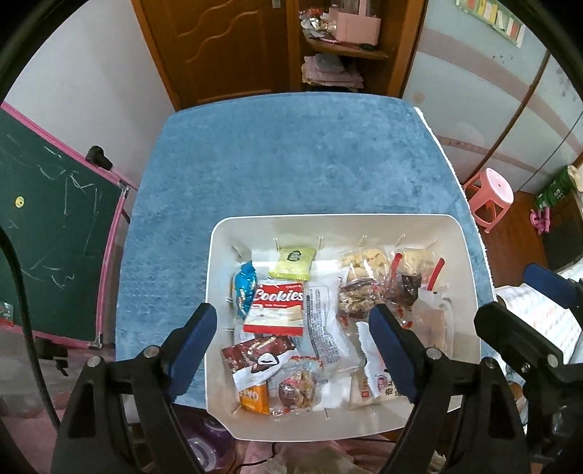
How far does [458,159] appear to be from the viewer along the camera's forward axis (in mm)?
972

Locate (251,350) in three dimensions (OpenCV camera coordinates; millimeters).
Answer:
(-42, 117, 230)

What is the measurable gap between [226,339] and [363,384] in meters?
0.186

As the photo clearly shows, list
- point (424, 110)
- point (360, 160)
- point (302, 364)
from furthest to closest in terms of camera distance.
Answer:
point (424, 110)
point (360, 160)
point (302, 364)

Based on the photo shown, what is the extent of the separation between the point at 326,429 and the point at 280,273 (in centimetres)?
19.4

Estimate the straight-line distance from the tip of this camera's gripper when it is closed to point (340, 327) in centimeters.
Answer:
13.9

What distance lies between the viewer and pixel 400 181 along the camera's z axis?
365 mm

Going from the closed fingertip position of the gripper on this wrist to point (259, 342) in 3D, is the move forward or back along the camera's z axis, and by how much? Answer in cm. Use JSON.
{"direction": "forward", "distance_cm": 10.5}

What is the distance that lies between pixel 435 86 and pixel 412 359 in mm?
1037

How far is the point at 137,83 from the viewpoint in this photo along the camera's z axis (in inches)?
31.24

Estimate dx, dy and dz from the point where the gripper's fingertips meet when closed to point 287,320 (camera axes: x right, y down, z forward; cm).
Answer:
(-0.2, 4.5, 10.3)

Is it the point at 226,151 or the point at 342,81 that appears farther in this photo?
the point at 342,81

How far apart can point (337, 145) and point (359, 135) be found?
6.3cm

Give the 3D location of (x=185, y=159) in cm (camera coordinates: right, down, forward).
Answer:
(-21.8, -18.3, 40.6)

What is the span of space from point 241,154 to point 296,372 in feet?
1.237

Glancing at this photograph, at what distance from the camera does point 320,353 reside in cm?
23.1

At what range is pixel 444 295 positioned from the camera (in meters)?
0.265

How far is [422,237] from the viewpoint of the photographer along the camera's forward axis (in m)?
0.281

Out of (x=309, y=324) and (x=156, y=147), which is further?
(x=156, y=147)

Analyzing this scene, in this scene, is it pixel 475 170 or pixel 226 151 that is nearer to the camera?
pixel 226 151

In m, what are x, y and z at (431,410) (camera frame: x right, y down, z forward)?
(0.042, 0.049, 0.043)

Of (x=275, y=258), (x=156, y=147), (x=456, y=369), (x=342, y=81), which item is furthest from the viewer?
(x=342, y=81)

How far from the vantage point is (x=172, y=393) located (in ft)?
0.201

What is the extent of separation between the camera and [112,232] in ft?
1.694

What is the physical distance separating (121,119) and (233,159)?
0.973 meters

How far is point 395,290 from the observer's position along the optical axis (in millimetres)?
230

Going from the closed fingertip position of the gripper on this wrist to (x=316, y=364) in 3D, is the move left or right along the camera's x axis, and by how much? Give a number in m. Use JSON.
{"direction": "right", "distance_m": 0.031}
